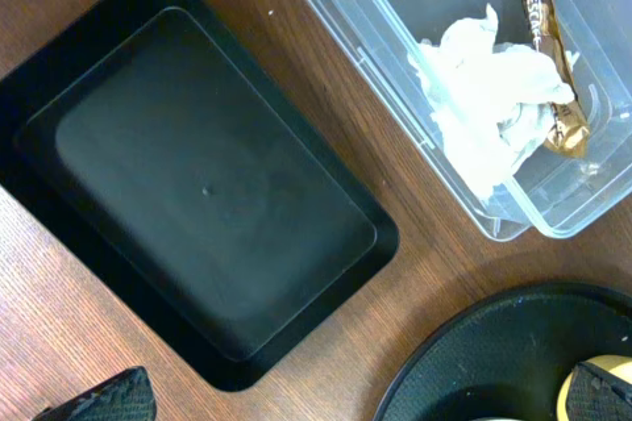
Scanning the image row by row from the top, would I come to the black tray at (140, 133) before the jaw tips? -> yes
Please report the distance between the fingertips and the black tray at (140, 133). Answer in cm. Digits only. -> 31.7
